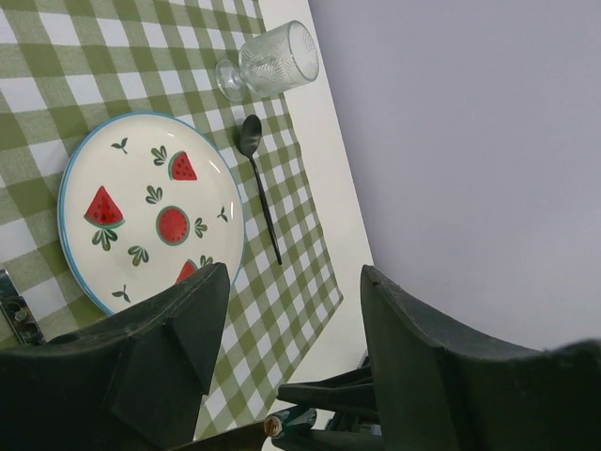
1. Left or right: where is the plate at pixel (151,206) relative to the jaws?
left
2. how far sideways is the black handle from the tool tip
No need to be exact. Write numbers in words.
six centimetres left
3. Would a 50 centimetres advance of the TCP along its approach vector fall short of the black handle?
nope
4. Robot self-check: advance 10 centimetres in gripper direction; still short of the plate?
yep
